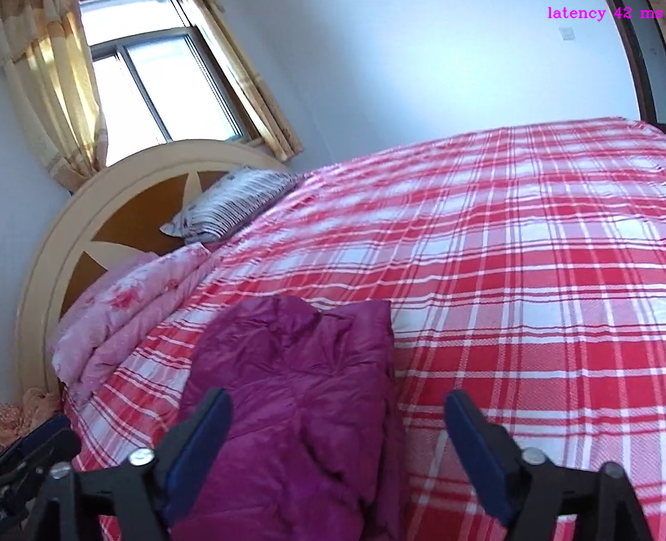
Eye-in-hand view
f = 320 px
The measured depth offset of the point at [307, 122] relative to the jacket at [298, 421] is 2157 millimetres.
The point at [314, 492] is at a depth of 152 millimetres.
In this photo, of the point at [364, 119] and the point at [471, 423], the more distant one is the point at [364, 119].
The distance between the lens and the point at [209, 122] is 1706 millimetres.
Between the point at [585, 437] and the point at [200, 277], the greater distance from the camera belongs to the point at [200, 277].
